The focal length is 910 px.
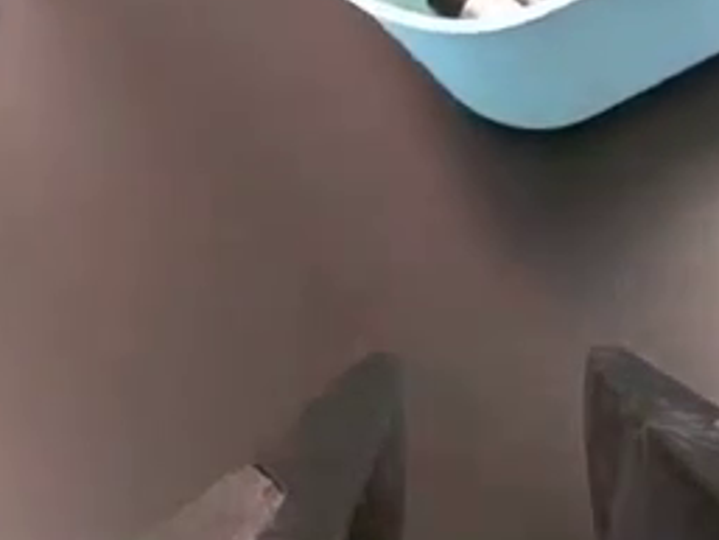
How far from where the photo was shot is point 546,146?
0.761 feet

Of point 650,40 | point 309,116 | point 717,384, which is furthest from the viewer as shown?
point 309,116

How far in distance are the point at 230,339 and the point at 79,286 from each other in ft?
0.175

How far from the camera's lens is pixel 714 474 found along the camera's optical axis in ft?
0.233

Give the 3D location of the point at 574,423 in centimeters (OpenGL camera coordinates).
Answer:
(5.0, -3.6, -21.1)

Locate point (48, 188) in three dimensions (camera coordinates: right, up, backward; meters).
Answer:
(-0.095, 0.025, -0.283)

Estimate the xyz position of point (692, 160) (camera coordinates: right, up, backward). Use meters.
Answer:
(0.081, 0.027, -0.218)

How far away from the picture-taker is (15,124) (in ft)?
0.969

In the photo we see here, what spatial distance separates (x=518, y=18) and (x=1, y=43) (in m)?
0.216

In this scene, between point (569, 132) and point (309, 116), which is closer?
point (569, 132)

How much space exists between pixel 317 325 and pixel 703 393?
0.096 meters

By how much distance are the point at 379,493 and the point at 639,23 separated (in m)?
0.123

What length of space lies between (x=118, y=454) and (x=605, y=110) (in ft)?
0.515

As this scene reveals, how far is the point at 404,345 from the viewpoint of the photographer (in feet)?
0.755

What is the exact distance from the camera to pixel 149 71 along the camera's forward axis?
11.13 inches

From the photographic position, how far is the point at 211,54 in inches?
10.88

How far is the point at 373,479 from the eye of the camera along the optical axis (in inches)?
3.03

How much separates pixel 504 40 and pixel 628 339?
3.32 inches

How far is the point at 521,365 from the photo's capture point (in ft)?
0.717

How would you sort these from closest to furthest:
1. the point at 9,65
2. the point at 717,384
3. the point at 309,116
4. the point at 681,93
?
the point at 717,384 < the point at 681,93 < the point at 309,116 < the point at 9,65

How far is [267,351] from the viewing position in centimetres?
24.2

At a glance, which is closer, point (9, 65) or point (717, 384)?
point (717, 384)

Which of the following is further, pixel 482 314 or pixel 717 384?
pixel 482 314
